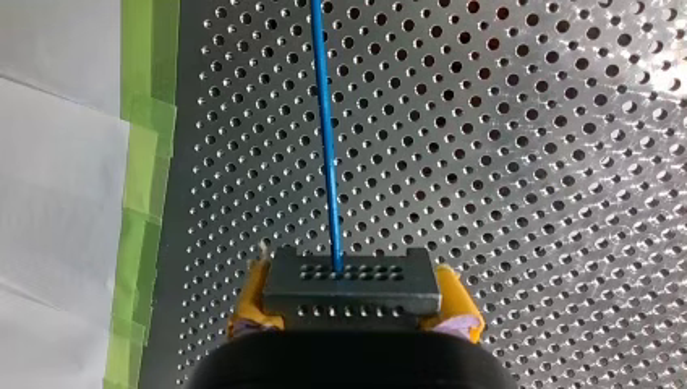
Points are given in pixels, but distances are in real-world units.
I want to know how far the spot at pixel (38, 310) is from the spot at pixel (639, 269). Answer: ~588 mm
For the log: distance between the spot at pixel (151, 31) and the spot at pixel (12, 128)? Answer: ~184 mm
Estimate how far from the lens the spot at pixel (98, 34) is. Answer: ~399 mm
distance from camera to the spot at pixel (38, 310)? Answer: ~538 mm
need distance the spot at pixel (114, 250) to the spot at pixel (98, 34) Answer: ~200 mm
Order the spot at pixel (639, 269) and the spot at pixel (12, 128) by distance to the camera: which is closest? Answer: The spot at pixel (639, 269)
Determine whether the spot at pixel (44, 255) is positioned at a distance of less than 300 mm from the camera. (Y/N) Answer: N
